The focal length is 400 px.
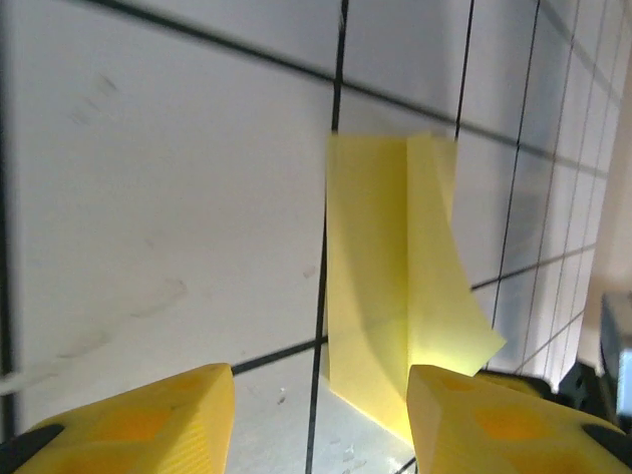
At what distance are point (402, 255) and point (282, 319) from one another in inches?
3.07

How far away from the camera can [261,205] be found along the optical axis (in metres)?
0.13

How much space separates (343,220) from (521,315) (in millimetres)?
276

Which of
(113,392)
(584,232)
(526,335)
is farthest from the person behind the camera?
(584,232)

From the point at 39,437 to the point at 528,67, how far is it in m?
0.33

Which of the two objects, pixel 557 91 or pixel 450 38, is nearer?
pixel 450 38

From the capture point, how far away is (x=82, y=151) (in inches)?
3.51

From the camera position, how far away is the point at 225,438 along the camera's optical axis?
8.7cm

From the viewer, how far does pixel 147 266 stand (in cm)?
10.4

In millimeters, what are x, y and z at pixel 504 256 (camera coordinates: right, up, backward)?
(143, -14, -301)

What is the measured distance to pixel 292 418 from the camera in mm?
155

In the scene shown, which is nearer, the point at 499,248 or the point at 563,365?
the point at 499,248

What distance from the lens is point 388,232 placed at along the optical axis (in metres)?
0.18

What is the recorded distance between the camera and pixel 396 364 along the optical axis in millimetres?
204

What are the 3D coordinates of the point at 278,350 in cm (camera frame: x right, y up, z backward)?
(-1.4, -4.1, -14.4)

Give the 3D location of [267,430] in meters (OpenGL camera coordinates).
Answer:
(-0.018, -0.072, -0.145)

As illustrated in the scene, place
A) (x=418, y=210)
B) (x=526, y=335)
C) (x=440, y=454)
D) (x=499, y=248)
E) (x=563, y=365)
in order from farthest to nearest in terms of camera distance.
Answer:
(x=563, y=365)
(x=526, y=335)
(x=499, y=248)
(x=418, y=210)
(x=440, y=454)

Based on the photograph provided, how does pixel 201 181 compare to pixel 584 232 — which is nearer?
pixel 201 181

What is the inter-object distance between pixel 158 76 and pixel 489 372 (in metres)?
0.22

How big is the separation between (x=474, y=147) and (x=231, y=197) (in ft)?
0.56

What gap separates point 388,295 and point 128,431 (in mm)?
138

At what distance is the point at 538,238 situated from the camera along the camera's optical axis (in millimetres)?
360

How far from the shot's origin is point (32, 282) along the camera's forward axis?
0.282 ft
